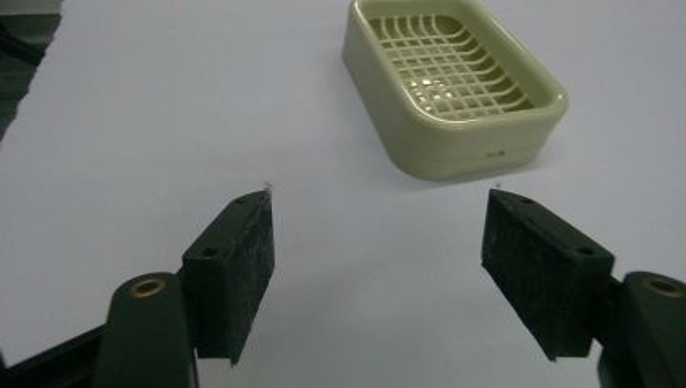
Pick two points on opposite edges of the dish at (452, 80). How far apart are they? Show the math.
True size ≈ 10.3 cm
Edge pixels: (358, 90), (565, 90)
Size in pixels = 565 - 358 = 207 px
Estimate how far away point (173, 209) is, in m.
0.15
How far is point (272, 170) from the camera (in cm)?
16.7
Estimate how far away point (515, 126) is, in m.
0.16
